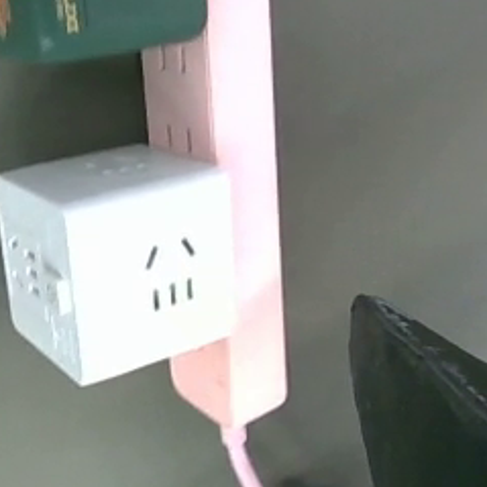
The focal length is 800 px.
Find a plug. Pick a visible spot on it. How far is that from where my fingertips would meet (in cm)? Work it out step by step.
Where the fingertips would meet: pixel (147, 318), depth ≈ 14.9 cm
Plug: pixel (117, 235), depth ≈ 24.2 cm
Forward = object depth − fingertip depth = 24.2 − 14.9 = 9.3 cm
Right of the fingertips ≈ -0.9 cm
Down from the fingertips ≈ -1.3 cm
Distance = √(forward² + right² + down²) = √(9.3² + (-0.9)² + (-1.3)²) = 9.4 cm
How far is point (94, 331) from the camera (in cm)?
24.5
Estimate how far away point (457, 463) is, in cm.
9.6
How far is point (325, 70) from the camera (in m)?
0.315
